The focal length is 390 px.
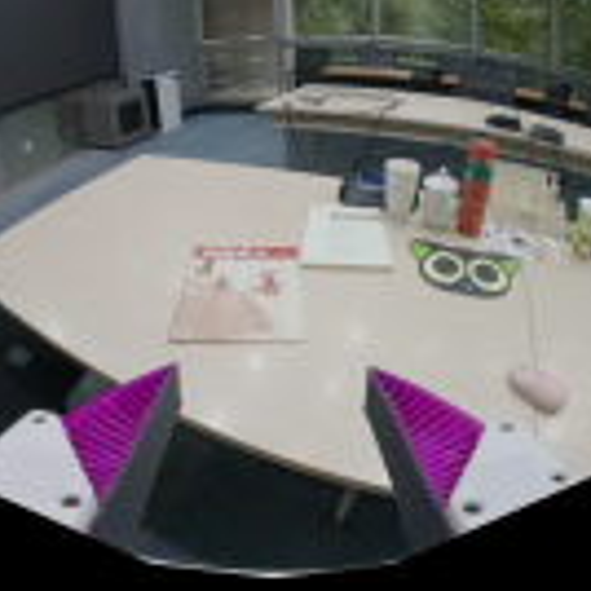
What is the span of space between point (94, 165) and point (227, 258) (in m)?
3.649

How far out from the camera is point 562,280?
68.9 cm

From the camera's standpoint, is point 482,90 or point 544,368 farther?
point 482,90

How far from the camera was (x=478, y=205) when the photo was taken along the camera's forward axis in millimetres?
783

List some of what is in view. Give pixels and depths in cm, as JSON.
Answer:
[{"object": "long white table", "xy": [112, 244], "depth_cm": 82.7}, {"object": "pink-printed sheet", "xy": [235, 293], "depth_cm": 68.9}]

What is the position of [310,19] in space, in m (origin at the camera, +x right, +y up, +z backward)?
(0.264, 3.702, -4.279)

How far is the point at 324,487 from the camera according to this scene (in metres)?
1.149

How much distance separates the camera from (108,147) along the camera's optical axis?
383.0 centimetres

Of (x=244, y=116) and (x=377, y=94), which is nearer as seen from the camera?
(x=377, y=94)

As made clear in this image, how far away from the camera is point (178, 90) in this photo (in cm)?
411.5

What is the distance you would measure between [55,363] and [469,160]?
1168 millimetres

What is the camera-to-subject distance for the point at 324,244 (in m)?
0.801

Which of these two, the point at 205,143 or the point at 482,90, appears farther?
the point at 205,143

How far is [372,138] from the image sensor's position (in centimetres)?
201.0

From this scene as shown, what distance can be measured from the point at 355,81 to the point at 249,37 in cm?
225.2

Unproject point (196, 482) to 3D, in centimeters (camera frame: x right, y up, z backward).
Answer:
(-31.3, -64.0, -114.8)

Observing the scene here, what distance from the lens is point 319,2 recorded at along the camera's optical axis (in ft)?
13.395

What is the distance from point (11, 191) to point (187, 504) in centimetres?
374.3
